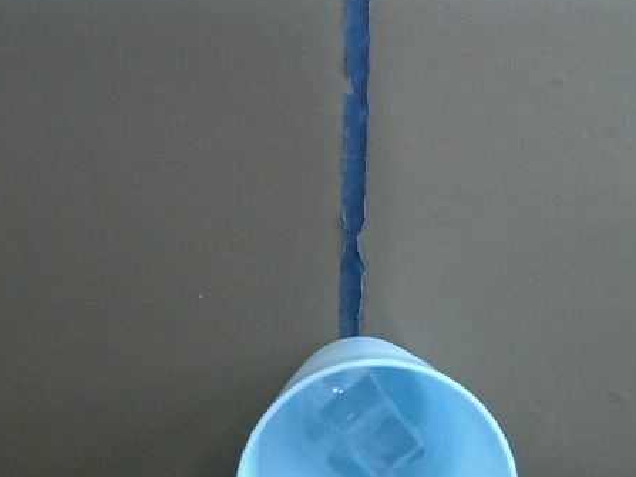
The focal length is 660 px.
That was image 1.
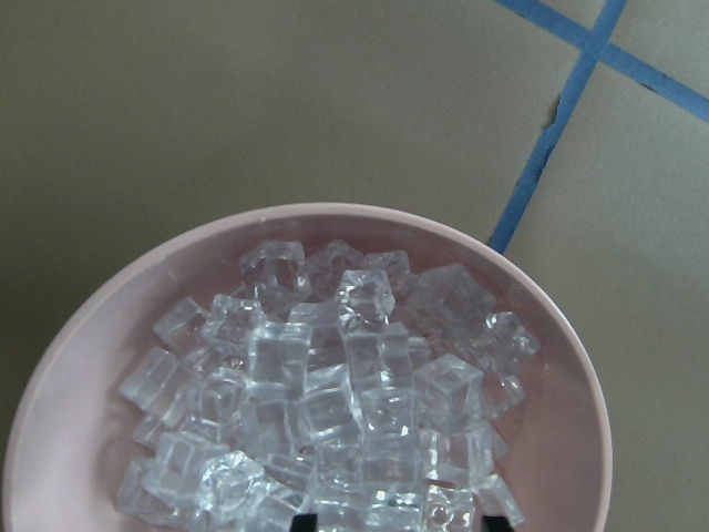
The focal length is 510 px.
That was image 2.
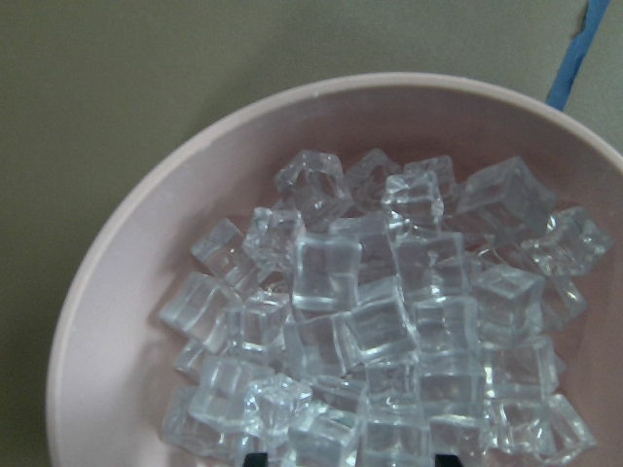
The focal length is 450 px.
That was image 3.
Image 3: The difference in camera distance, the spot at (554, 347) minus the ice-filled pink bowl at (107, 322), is 4.6cm.
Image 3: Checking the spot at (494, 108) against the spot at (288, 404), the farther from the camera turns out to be the spot at (288, 404).
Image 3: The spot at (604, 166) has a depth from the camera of 13.0cm.
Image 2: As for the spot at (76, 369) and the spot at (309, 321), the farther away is the spot at (309, 321).
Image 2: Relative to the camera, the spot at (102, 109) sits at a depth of 23.3cm.
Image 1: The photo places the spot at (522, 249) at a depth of 25.7cm.
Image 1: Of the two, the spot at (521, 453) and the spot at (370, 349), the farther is the spot at (521, 453).
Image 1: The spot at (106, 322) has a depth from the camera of 26.1cm.
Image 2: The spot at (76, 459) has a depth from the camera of 19.1cm.
